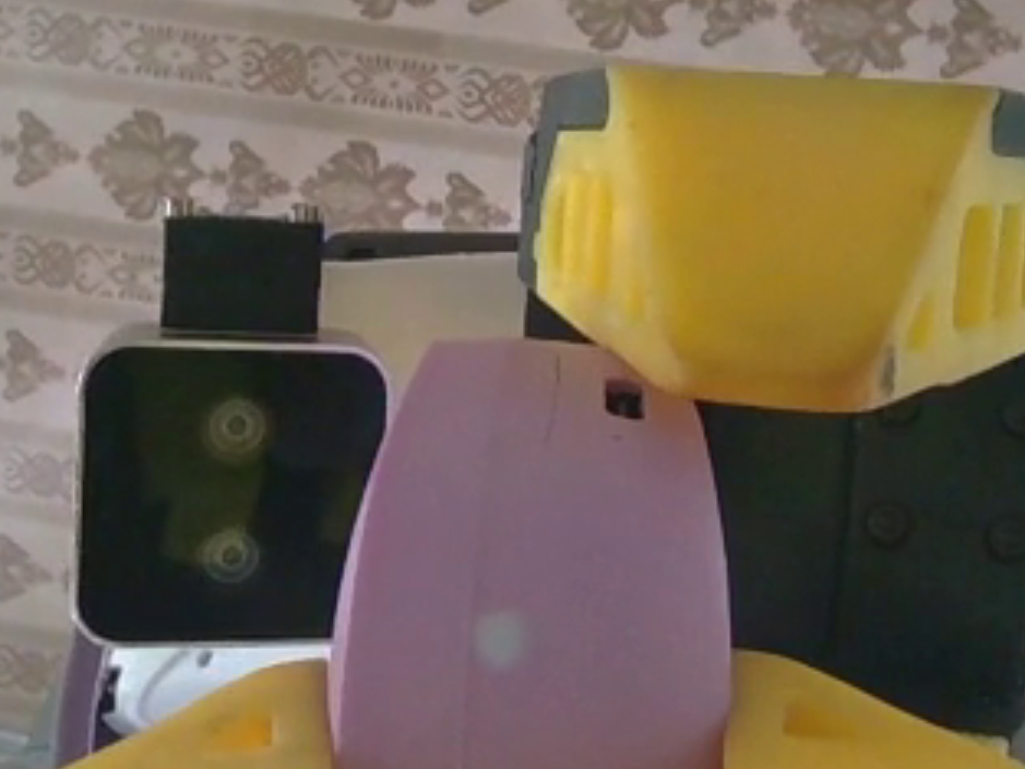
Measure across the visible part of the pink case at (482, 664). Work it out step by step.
Actual size ~ 2.6 cm
Edge pixels: (332, 664), (728, 664)
Apparent size = 728 - 332 = 396 px
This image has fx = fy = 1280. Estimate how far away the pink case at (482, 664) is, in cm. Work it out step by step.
Distance = focal length * actual size / apparent size = 1280 * 2.6 / 396 = 8.4 cm
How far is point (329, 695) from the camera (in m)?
0.086
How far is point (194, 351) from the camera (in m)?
0.168
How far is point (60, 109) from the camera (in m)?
0.787
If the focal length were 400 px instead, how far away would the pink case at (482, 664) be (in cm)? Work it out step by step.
Distance = focal length * actual size / apparent size = 400 * 2.6 / 396 = 2.6 cm
